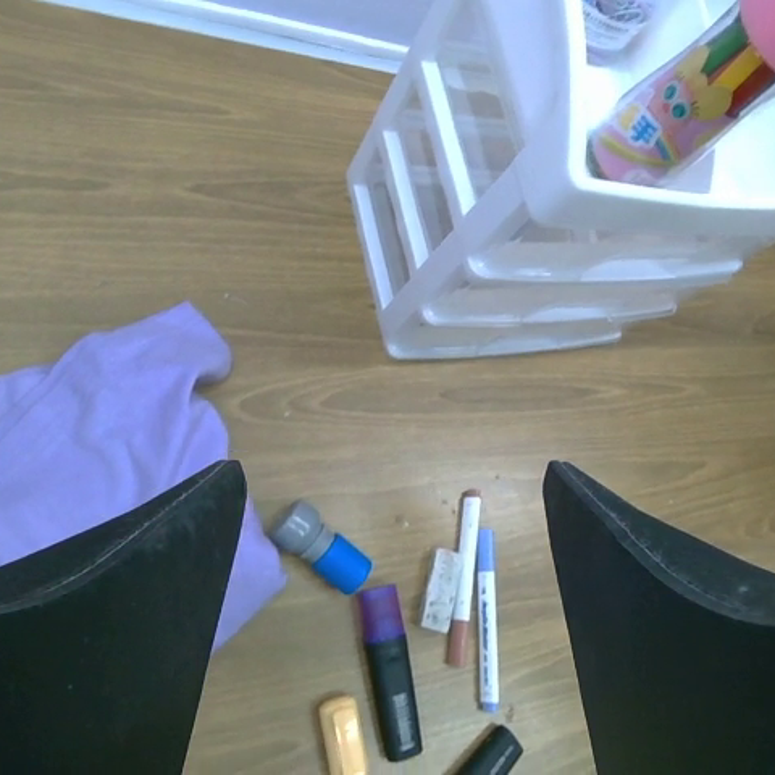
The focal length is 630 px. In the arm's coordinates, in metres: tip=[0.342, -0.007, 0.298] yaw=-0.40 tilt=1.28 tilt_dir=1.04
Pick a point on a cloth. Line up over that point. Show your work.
Cloth: at (46, 454)
Going straight down, the gripper lands at: (227, 578)
Gap right in the picture ~ -0.108 m
Gap up in the picture ~ 0.061 m
Picture right, in the arm's axes = (cos(yaw), sin(yaw)) = (cos(-0.40), sin(-0.40)) = (0.921, -0.389)
Picture up, in the arm's axes = (-sin(yaw), cos(yaw)) = (0.389, 0.921)
Move = gap right * picture right + gap up * picture up = -0.108 * (0.921, -0.389) + 0.061 * (0.389, 0.921) = (-0.076, 0.098) m
New position = tip + move = (0.342, -0.007) + (-0.076, 0.098) = (0.266, 0.091) m
Distance to move = sqrt((-0.076)**2 + 0.098**2) = 0.124 m
Lined up to begin with (within 0.02 m)? 0.124 >= 0.02, so no
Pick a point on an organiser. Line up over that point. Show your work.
Organiser: at (431, 212)
Going straight down, the gripper lands at: (227, 578)
Gap right in the picture ~ 0.093 m
Gap up in the picture ~ 0.228 m
Picture right, in the arm's axes = (cos(yaw), sin(yaw)) = (cos(-0.40), sin(-0.40)) = (0.921, -0.389)
Picture up, in the arm's axes = (-sin(yaw), cos(yaw)) = (0.389, 0.921)
Move = gap right * picture right + gap up * picture up = 0.093 * (0.921, -0.389) + 0.228 * (0.389, 0.921) = (0.174, 0.174) m
New position = tip + move = (0.342, -0.007) + (0.174, 0.174) = (0.516, 0.167) m
Distance to move = sqrt(0.174**2 + 0.174**2) = 0.246 m
Lined up to begin with (within 0.02 m)? 0.246 >= 0.02, so no
